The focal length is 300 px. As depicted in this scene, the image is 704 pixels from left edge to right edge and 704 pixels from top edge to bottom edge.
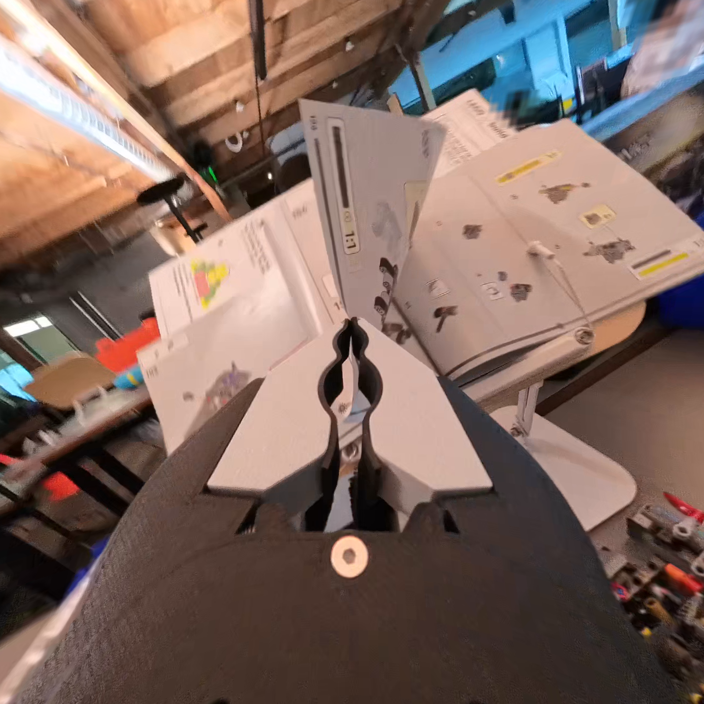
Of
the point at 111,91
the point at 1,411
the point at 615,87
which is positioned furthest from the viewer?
the point at 1,411

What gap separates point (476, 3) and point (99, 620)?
7850 millimetres

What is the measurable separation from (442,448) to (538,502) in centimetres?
2.1

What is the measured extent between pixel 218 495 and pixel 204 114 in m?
6.091

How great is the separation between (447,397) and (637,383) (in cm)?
41.7

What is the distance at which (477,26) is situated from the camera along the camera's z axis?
496.5 cm

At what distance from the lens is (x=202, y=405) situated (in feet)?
0.912

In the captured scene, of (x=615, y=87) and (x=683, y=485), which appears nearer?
(x=683, y=485)

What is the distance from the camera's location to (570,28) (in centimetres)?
461.5

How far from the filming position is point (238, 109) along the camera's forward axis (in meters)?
4.942

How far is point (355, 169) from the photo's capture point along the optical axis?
0.436ft

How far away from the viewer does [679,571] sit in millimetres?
200

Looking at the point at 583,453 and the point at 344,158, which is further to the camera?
the point at 583,453

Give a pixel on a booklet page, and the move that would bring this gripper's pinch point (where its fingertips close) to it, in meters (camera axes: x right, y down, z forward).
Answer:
(365, 213), offset (0.007, -0.051, -0.009)

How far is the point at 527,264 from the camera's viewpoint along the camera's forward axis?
249mm

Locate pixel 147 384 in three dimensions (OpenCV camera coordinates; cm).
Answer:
(-20.6, 3.2, 29.8)

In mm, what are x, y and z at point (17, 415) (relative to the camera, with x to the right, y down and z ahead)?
(-4897, 927, 4328)

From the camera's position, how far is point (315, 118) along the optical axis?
113mm
